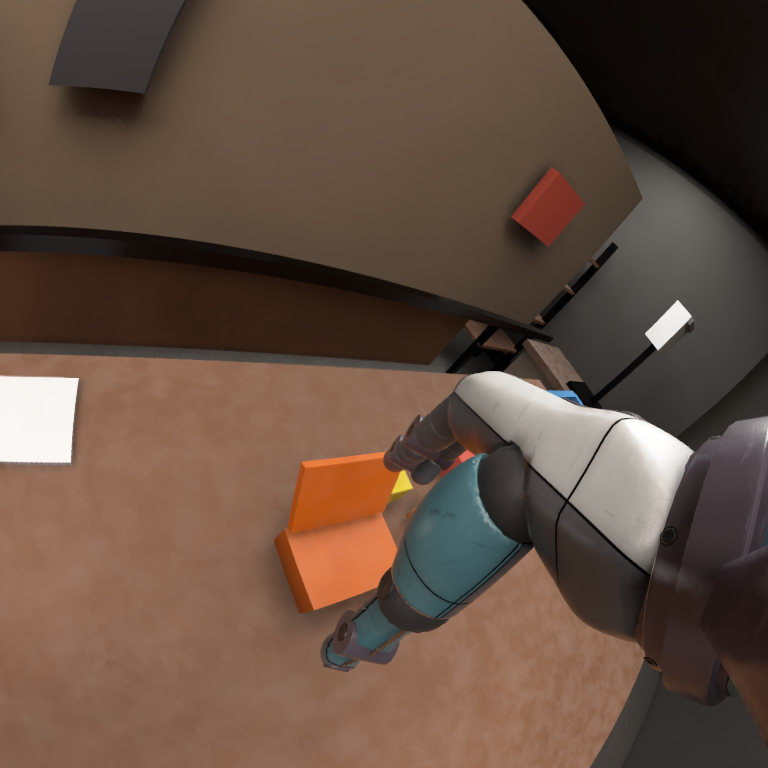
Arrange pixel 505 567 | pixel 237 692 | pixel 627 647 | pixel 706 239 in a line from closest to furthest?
1. pixel 505 567
2. pixel 237 692
3. pixel 627 647
4. pixel 706 239

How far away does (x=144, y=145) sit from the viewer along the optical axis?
34.6 cm

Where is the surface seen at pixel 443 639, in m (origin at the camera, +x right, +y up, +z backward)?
(0.087, -0.372, -0.404)

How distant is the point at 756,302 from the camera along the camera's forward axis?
1327mm

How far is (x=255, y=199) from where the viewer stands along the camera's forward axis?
1.697 ft

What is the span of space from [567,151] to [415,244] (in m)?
0.477

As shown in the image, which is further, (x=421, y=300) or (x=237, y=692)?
(x=421, y=300)

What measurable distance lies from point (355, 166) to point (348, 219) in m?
0.115

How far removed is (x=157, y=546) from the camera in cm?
30.5

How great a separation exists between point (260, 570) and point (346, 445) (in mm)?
253

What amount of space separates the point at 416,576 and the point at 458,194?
0.763 meters

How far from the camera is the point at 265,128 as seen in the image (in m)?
0.419

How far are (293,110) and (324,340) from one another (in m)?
1.507

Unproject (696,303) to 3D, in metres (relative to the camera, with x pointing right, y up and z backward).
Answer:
(2.230, 0.574, -1.712)

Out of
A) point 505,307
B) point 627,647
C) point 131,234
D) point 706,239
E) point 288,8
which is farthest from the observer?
point 706,239

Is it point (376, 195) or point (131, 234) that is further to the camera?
point (376, 195)

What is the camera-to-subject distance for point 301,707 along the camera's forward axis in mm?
260

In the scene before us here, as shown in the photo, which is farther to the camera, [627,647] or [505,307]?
[505,307]

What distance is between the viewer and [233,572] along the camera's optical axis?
0.337m

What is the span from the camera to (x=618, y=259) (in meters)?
2.178

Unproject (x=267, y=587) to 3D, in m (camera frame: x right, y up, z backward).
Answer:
(-0.138, -0.242, -0.347)

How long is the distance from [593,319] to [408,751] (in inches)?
112.42

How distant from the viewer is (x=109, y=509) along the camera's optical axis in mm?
294
